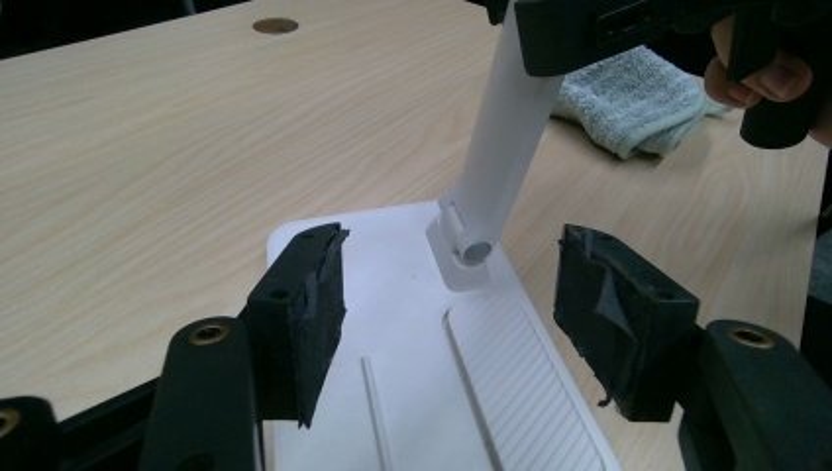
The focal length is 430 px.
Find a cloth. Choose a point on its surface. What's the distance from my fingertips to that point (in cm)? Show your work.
Where the fingertips would meet: at (452, 264), depth: about 11.4 cm
Cloth: at (636, 103), depth: about 33.0 cm
Forward = object depth - fingertip depth = 33.0 - 11.4 = 21.6 cm
Right of the fingertips: about 16.3 cm
Down from the fingertips: about -11.1 cm
Straight-line distance = sqrt(forward^2 + right^2 + down^2) = sqrt(21.6^2 + 16.3^2 + (-11.1)^2) = 29.2 cm
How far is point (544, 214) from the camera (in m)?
0.279
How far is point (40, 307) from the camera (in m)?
0.204
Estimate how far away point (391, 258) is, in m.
0.234
